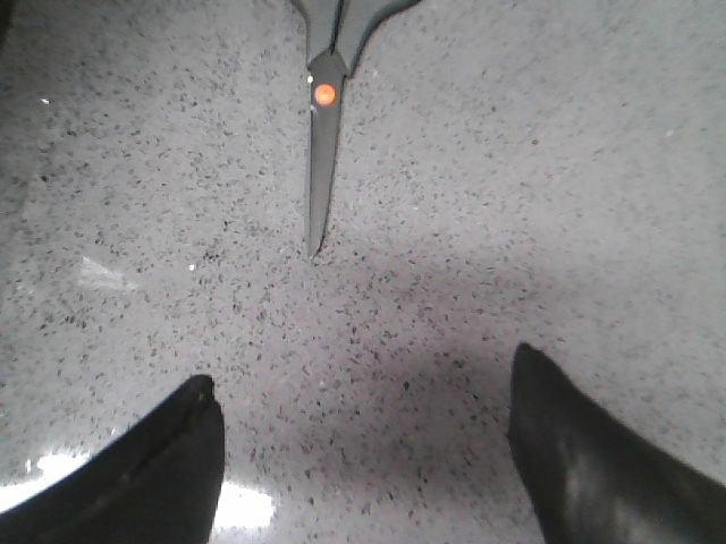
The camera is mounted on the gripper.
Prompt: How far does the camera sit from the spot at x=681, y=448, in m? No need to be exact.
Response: Approx. 0.26m.

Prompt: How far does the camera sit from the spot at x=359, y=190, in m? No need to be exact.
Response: Approx. 0.27m.

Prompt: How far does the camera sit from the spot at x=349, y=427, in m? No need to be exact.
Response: Approx. 0.24m.

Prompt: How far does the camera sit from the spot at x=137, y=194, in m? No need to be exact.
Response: Approx. 0.26m.

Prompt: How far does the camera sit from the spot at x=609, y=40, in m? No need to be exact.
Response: Approx. 0.31m.

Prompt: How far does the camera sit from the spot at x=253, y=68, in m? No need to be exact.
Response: Approx. 0.28m.

